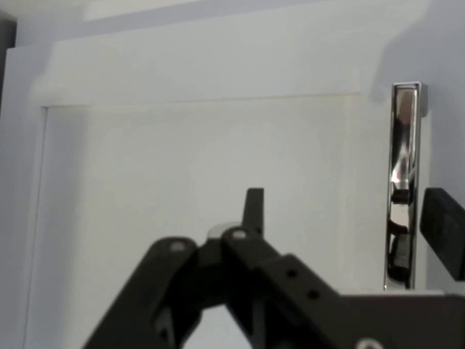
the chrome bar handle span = 9.6 centimetres
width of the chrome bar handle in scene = 1.4 centimetres
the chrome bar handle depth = 17.9 centimetres
